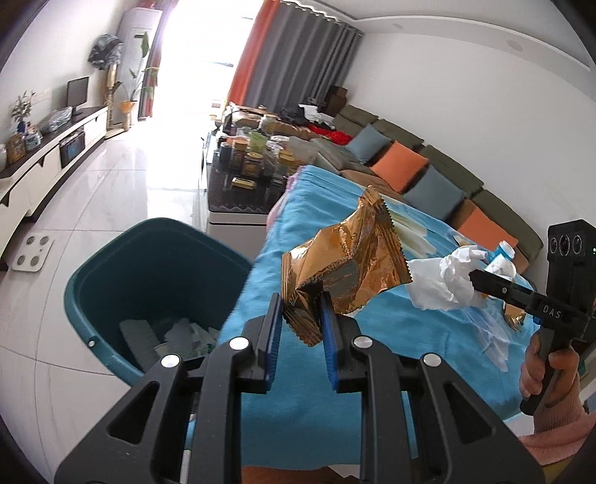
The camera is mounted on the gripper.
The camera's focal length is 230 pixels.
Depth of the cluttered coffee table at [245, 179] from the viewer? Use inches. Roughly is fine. 39 inches.
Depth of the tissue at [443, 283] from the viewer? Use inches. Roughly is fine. 6 inches.
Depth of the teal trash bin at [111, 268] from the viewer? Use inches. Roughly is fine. 8 inches.
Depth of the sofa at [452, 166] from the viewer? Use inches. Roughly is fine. 62 inches.
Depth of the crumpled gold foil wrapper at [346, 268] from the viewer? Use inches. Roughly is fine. 5 inches.
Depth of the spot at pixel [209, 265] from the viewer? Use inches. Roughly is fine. 11 inches.
